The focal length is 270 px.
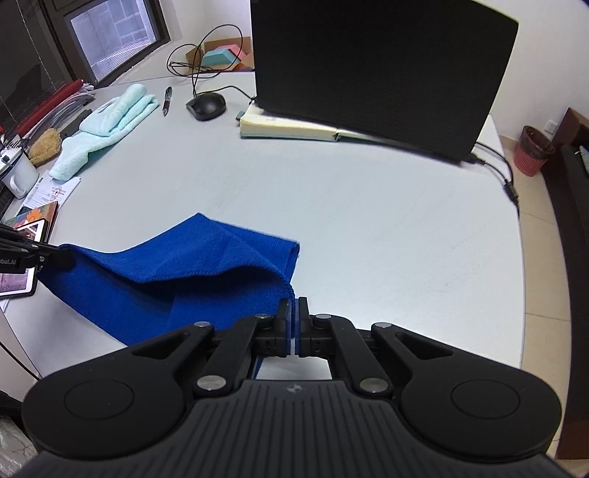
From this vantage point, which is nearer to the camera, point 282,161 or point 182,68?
point 282,161

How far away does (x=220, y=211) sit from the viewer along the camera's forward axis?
0.324 metres

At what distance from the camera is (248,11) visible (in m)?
1.277

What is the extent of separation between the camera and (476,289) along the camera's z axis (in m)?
0.239

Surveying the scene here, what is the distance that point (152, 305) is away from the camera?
209 millimetres

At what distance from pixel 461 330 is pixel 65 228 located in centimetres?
56.9

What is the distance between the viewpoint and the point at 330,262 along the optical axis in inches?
10.81

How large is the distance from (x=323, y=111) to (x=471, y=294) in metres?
0.294

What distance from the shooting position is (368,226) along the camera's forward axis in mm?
293

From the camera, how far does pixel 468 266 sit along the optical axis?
253 mm

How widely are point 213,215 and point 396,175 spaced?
0.235 m

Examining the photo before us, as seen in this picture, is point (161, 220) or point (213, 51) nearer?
point (161, 220)

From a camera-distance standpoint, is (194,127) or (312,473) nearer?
(312,473)

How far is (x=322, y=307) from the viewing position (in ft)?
0.819

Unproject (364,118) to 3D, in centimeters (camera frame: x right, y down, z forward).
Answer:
(9.8, -16.1, 33.6)

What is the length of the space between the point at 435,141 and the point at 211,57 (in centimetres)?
164.0

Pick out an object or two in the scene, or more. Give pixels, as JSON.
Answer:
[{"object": "towel", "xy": [177, 279]}]

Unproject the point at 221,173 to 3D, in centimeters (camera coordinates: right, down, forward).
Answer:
(-9.6, -8.9, 36.1)
